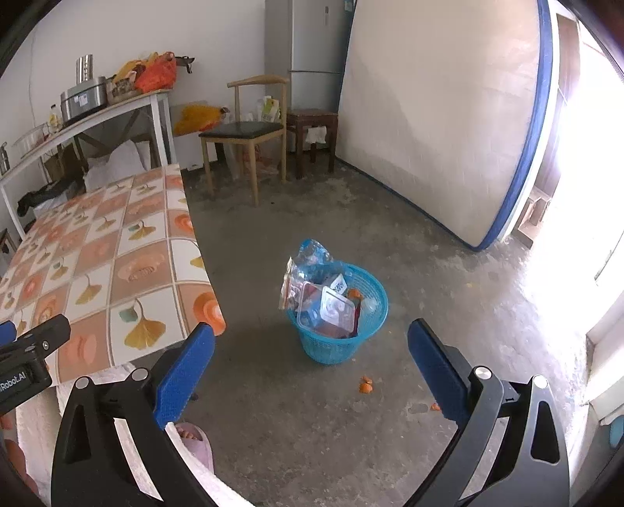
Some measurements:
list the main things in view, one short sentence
There's a leaf-patterned tabletop, a blue basket of trash, a wooden chair, a small dark stool, a fridge, a white side table with pots and bags, and a big white panel with blue edging.

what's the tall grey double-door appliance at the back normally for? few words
keeping food cold

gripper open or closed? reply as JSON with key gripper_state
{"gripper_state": "open"}

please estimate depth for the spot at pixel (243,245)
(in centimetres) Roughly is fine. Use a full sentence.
Looking through the camera, the spot at pixel (243,245) is about 106 cm away.

